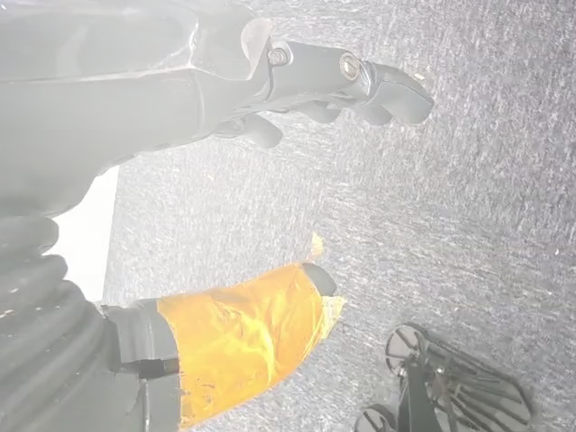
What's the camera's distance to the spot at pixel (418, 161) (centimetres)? 62
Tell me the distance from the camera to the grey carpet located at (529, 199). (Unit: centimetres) 51
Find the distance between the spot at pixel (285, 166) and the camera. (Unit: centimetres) 82
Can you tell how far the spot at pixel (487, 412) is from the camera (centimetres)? 55
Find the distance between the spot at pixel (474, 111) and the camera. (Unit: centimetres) 56
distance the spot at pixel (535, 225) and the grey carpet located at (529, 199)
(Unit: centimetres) 4
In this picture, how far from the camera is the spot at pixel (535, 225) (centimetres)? 51
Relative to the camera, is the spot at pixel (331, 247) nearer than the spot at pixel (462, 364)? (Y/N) N
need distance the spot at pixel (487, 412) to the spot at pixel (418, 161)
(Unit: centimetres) 41
